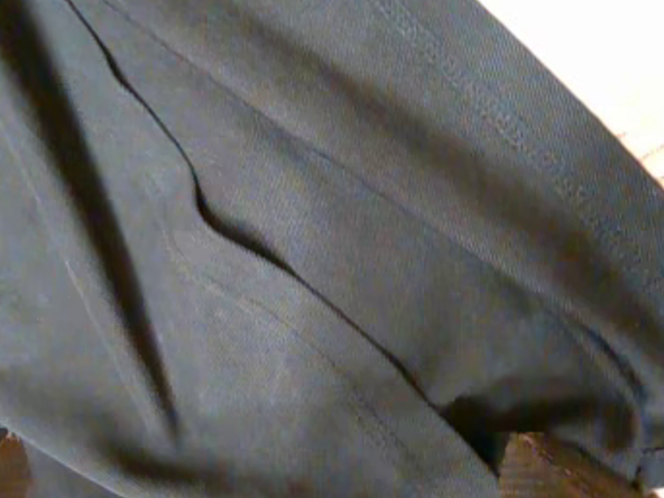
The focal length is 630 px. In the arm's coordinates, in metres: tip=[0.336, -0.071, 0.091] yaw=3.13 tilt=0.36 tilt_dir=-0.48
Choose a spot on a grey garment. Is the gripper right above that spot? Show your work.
Grey garment: at (134, 186)
Spot straight below the gripper: (371, 270)
Gap right in the picture ≈ -0.078 m
Gap up in the picture ≈ 0.020 m
Picture right, in the arm's axes = (cos(yaw), sin(yaw)) = (cos(3.13), sin(3.13)) = (-1.000, 0.012)
Picture up, in the arm's axes = (-sin(yaw), cos(yaw)) = (-0.012, -1.000)
Move = gap right × picture right + gap up × picture up = -0.078 × (-1.000, 0.012) + 0.020 × (-0.012, -1.000) = (0.078, -0.021) m
Goal = tip + move = (0.336, -0.071) + (0.078, -0.021) = (0.414, -0.092) m
Distance to move = √(0.078² + (-0.021)²) = 0.081 m
Lined up (within 0.02 m)? 0.081 ≥ 0.02, so no
